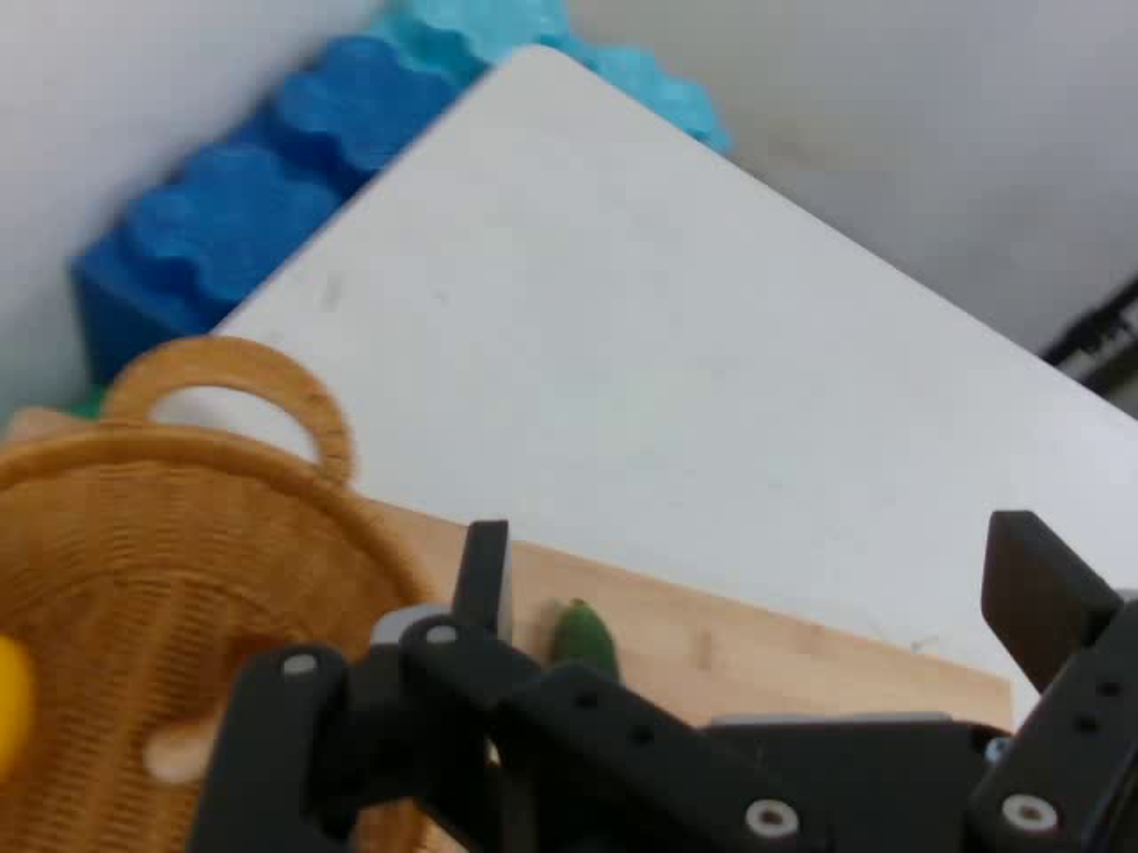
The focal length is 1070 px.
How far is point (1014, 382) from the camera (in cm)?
74.6
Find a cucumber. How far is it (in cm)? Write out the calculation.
Pixel: (582, 640)
Edge pixels: (556, 629), (614, 644)
Size in pixels = √((614 − 556)² + (644 − 629)²) = 60 px
True size ≈ 2.9 cm
Distance from the camera = focal length × true size ÷ size in pixels = 1070 × 2.9 ÷ 60 = 51.7 cm
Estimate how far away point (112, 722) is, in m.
0.470
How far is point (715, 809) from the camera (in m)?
0.095
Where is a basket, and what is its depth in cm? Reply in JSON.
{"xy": [155, 541], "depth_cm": 49.2}
